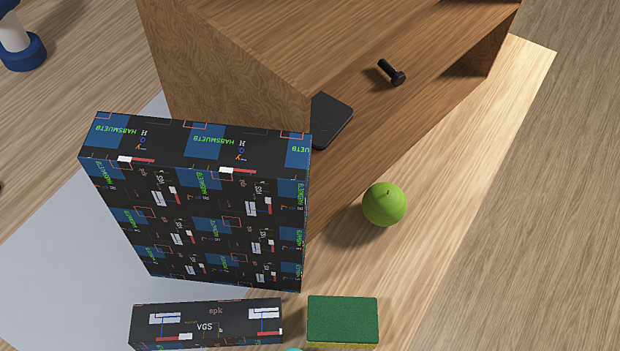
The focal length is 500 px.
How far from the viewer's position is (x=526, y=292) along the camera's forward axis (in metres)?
1.579

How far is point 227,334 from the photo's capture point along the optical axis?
58.6cm

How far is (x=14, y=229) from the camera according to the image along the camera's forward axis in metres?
0.694

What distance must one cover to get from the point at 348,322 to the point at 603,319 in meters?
1.296

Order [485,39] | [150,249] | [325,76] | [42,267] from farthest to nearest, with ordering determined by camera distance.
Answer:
[485,39] → [42,267] → [150,249] → [325,76]

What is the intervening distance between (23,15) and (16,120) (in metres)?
0.258

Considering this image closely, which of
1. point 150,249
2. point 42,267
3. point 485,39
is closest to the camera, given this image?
point 150,249

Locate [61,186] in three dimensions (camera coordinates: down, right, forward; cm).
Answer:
(1.6, -36.6, 73.5)

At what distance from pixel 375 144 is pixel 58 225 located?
1.575 feet

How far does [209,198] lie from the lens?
469mm

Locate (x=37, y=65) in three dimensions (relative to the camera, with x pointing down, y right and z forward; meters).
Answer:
(-0.189, -0.467, 0.856)

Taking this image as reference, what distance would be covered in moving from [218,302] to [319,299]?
124 millimetres

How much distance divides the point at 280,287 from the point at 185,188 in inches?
9.62

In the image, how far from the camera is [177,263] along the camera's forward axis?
0.615 meters

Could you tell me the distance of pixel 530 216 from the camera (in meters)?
1.731

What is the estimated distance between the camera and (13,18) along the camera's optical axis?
2.608 feet

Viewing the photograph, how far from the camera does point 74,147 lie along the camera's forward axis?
774 millimetres

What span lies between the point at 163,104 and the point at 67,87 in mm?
169

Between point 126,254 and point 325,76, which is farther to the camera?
point 126,254

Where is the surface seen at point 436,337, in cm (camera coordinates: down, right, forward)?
(48.5, 38.0, 149.3)

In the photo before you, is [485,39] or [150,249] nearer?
[150,249]

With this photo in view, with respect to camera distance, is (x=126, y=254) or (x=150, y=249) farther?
(x=126, y=254)

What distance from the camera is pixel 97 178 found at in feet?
1.510
